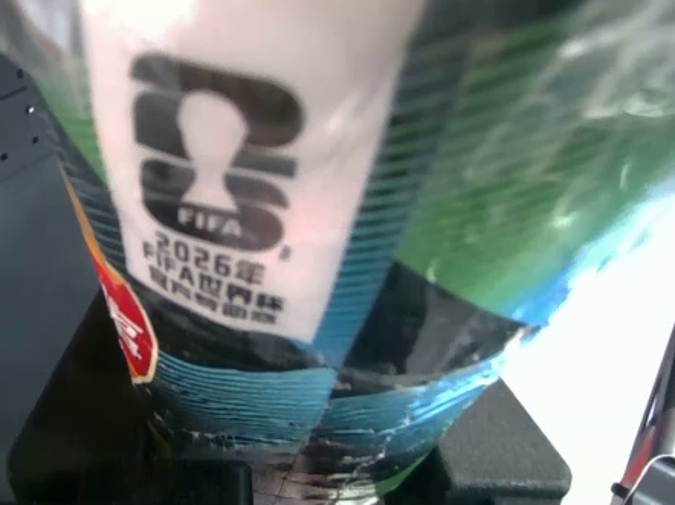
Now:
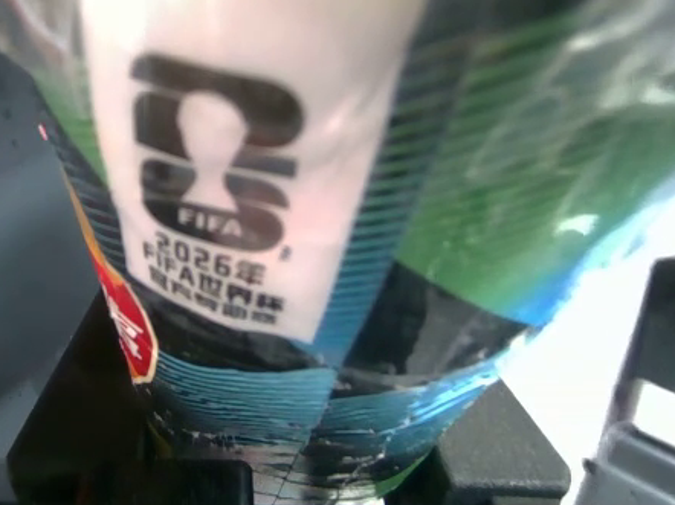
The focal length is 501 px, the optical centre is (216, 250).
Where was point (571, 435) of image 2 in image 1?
[602, 461]
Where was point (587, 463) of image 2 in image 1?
[617, 487]
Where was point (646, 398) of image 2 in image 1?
out of view
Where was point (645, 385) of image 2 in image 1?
out of view
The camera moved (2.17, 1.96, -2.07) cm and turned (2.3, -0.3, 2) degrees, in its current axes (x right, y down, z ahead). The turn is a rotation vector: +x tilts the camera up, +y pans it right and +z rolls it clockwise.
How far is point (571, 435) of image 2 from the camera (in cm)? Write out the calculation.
Same point in image 1: (602, 461)
Lens distortion: small
With the camera's turn undone = (602, 461) rotated by (-2.3, 0.3, -2) degrees = (621, 472)
Parallax in x = 621 − 571 = 50 px
Pixels from centre = 621 − 216 = 405 px
Depth = (focal length × move right − pixels from centre × move ahead) / parallax = (501 × 2.17 − 405 × (-2.07)) / 50 = (1087.17 − (-838.35)) / 50 = 1925.52 / 50 = 38.5 cm
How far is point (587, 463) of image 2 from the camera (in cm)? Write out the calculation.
Same point in image 1: (617, 487)
Lens distortion: small
With the camera's turn undone = (617, 487) rotated by (-2.3, 0.3, -2) degrees = (638, 499)
Parallax in x = 638 − 587 = 51 px
Pixels from centre = 638 − 216 = 422 px
Depth = (focal length × move right − pixels from centre × move ahead) / parallax = (501 × 2.17 − 422 × (-2.07)) / 51 = (1087.17 − (-873.54)) / 51 = 1960.71 / 51 = 38.4 cm
